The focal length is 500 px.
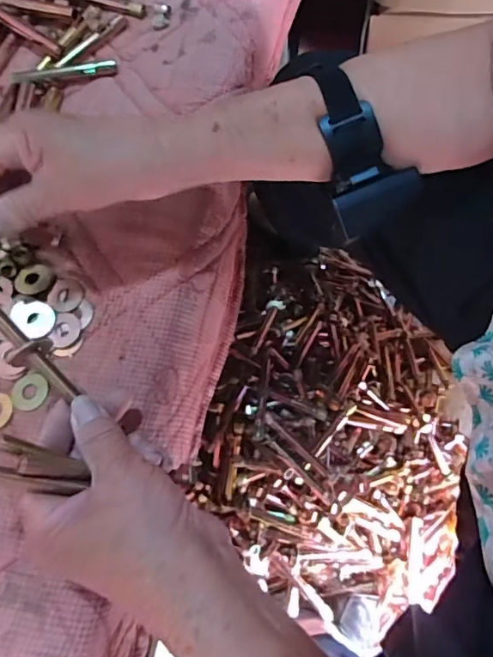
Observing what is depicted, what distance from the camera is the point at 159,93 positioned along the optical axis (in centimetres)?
40.0

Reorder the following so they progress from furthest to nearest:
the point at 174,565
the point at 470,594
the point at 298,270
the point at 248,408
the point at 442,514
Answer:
the point at 298,270
the point at 442,514
the point at 248,408
the point at 470,594
the point at 174,565

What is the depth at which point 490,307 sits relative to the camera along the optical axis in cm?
41.0

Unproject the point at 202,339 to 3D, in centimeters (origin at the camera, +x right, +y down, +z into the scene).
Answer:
(-3.2, 0.3, 39.7)

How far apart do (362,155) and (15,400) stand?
285 millimetres

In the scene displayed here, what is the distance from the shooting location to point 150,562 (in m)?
0.246

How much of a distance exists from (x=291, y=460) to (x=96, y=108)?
422mm

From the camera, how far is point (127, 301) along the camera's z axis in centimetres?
36.4

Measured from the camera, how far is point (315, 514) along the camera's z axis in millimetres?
625

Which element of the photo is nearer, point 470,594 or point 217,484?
point 470,594

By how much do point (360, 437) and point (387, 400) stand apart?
0.063 metres

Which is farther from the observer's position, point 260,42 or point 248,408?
point 248,408

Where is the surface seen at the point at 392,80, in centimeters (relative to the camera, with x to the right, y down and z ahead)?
(9.7, -16.5, 29.7)

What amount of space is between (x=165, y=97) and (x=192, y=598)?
351 mm

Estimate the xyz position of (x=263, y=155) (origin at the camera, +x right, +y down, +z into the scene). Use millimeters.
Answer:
(12, -113, 300)

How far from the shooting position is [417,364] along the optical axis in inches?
30.00

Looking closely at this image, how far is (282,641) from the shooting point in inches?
9.96

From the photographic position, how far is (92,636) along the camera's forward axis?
0.325m

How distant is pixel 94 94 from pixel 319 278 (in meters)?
0.470

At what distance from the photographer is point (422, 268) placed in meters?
0.421

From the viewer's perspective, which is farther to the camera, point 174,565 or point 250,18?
point 250,18

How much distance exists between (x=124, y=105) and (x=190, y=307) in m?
0.187

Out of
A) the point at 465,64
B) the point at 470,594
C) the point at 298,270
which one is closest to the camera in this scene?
the point at 465,64
